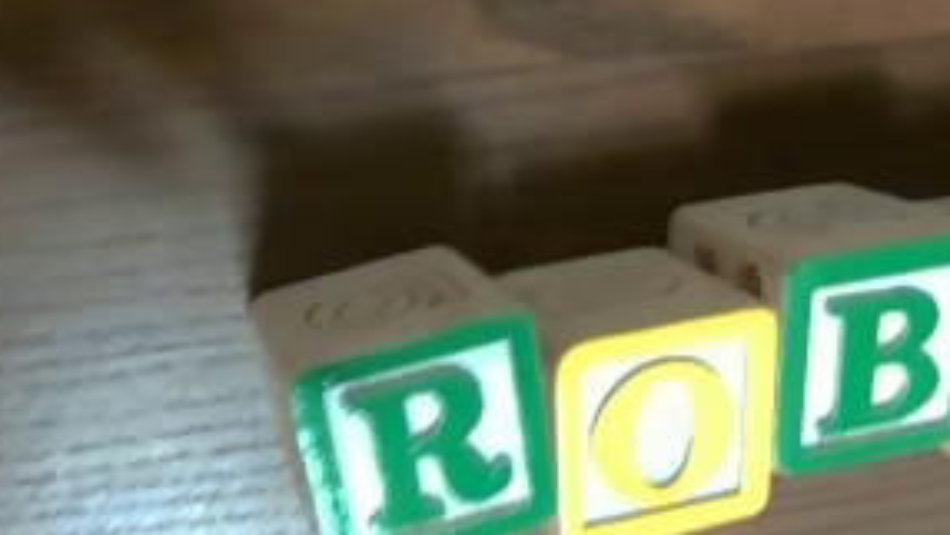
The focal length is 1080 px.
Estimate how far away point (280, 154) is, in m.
0.14
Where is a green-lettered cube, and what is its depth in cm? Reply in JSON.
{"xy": [871, 267], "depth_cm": 13.1}
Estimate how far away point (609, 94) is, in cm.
15.0
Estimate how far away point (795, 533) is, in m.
0.19
